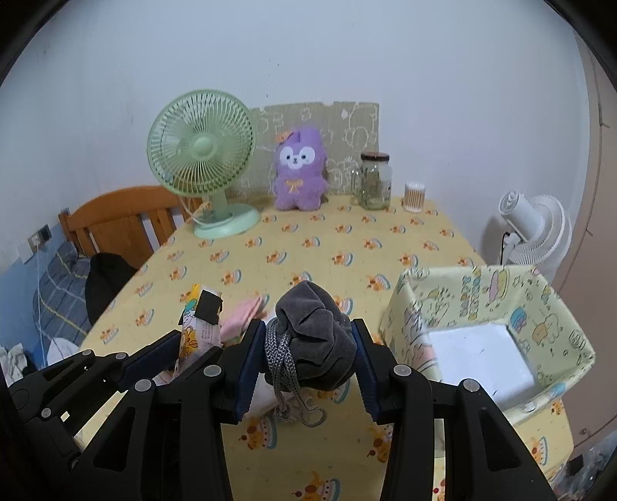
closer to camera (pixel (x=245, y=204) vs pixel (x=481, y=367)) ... pixel (x=481, y=367)
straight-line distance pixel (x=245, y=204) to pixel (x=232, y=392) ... 0.595 m
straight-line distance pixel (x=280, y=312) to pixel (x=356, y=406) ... 0.155 m
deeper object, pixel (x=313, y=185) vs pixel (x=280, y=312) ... pixel (x=313, y=185)
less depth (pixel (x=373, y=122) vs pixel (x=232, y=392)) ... pixel (x=232, y=392)
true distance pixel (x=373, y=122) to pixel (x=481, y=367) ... 0.619 m
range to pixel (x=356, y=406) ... 0.198 m
